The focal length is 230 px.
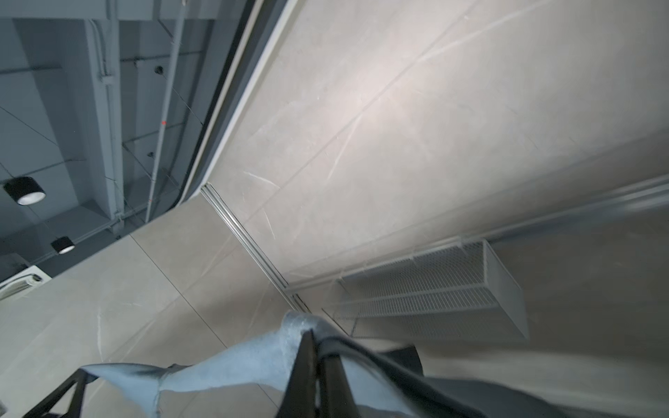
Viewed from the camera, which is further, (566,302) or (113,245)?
(113,245)

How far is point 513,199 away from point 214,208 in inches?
36.70

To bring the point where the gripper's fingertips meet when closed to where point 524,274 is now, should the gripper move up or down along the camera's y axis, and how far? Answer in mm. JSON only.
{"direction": "down", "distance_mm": 66}

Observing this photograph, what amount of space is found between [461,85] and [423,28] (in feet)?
0.314

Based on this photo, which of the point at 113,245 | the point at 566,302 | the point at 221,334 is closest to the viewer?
the point at 566,302

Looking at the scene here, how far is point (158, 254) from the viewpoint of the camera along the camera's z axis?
0.780 metres

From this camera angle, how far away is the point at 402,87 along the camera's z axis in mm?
390

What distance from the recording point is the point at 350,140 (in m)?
0.489

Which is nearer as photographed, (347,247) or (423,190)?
(423,190)

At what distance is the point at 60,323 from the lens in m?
0.601

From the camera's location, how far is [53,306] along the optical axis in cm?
60.4

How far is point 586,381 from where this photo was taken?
1.580 ft

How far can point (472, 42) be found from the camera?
0.318 meters

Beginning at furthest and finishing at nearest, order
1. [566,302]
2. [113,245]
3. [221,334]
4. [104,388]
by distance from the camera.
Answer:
[221,334] > [113,245] > [104,388] > [566,302]

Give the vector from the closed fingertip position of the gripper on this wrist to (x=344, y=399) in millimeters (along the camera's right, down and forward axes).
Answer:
(7, -4, -34)

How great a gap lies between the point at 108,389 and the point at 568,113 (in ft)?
3.549

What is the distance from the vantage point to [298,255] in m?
0.823

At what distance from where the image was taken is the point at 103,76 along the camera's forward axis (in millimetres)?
1930

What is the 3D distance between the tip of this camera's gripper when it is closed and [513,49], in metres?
0.404

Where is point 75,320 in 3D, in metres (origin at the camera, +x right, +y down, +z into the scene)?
(-0.650, 0.278, 0.617)

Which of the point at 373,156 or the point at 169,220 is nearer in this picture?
the point at 373,156

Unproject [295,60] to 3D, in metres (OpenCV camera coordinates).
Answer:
(-0.051, -0.280, 0.470)

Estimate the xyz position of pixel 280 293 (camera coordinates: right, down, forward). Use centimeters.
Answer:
(-17.1, 33.4, 98.7)

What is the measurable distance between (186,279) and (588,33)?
1021 millimetres

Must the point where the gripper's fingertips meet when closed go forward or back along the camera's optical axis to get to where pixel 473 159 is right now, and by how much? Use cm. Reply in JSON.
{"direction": "forward", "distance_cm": 29.3}

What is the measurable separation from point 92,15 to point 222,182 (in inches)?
66.92

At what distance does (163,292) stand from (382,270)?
2.248 feet
